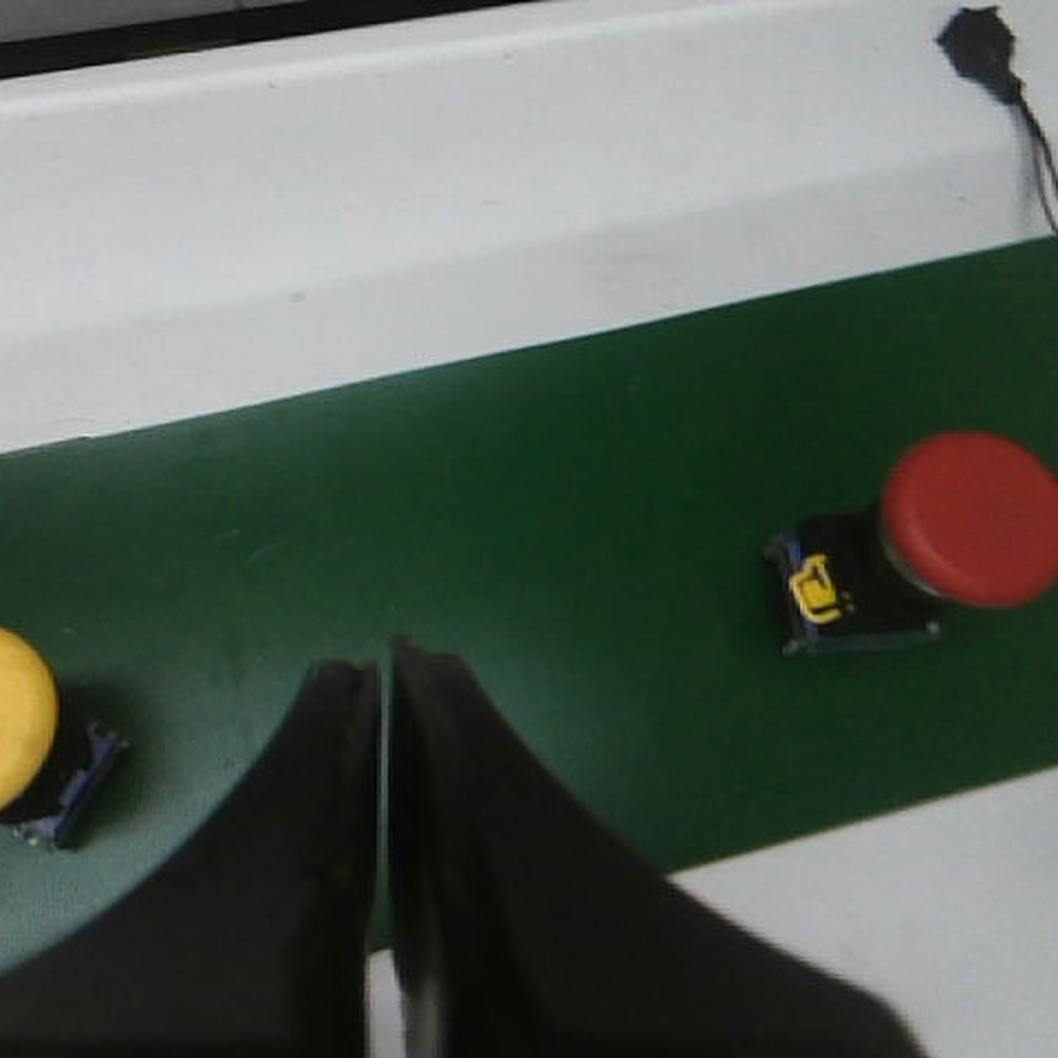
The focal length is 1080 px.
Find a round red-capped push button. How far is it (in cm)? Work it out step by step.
Pixel: (977, 516)
Opposite edges: (978, 433), (978, 605)
Size in pixels = 605 - 433 = 172 px
True size: about 3.8 cm
Depth = focal length * true size / size in pixels = 1080 * 3.8 / 172 = 23.9 cm
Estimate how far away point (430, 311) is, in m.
0.389
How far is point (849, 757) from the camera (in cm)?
27.7
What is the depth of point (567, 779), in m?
0.272
